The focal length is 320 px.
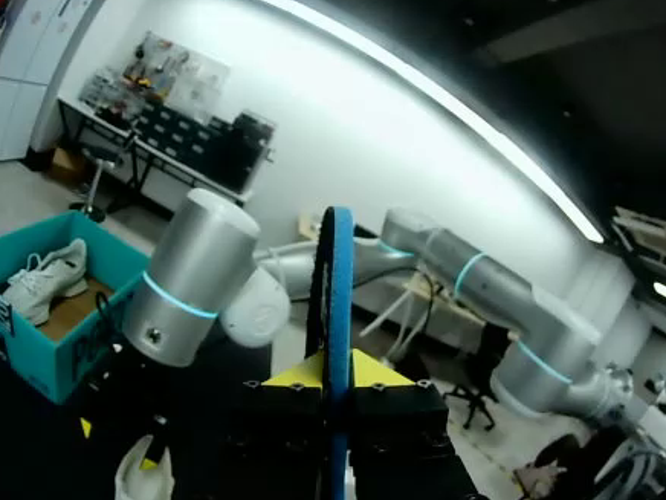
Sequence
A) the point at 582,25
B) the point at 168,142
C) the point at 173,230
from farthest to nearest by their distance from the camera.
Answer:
the point at 168,142, the point at 582,25, the point at 173,230

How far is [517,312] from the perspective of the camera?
0.413m

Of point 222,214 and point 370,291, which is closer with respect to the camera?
point 222,214

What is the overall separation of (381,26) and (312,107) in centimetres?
105.2

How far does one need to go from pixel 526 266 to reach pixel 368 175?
2425mm

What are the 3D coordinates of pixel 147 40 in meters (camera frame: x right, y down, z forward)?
(-2.017, -2.188, 2.483)

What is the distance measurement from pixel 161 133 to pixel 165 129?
0.196 feet

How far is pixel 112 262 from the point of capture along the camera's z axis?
26.72 inches

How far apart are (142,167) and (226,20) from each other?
176.4 centimetres

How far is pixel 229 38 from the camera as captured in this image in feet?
8.587

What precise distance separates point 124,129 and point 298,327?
8.058ft

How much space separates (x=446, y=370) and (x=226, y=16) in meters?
4.572

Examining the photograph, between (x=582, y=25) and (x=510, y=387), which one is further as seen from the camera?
(x=582, y=25)

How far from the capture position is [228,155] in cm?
262.2

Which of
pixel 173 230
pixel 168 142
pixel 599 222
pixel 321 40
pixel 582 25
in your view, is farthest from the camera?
pixel 599 222

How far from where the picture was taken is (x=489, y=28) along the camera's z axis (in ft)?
6.827

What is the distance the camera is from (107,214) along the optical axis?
2.461m

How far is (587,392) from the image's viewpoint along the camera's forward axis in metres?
0.381

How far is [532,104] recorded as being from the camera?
9.211 feet

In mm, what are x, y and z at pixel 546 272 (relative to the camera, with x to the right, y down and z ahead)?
(2919, 359, 3740)

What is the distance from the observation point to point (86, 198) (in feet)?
7.685

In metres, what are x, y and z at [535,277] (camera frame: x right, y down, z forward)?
(2.712, 0.409, 3.724)
